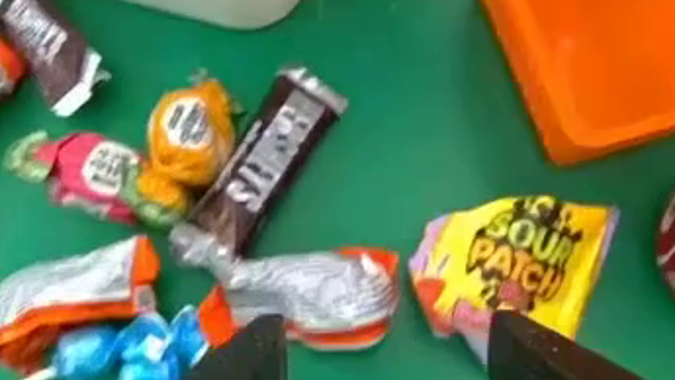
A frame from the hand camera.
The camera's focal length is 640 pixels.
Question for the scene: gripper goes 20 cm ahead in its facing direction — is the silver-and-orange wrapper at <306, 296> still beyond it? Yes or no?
no
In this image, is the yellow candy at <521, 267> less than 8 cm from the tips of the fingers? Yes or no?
no
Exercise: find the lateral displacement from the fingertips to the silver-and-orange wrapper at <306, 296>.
left by 1.5 cm
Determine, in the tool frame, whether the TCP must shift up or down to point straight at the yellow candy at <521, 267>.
down
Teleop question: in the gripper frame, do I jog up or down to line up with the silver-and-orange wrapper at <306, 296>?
down
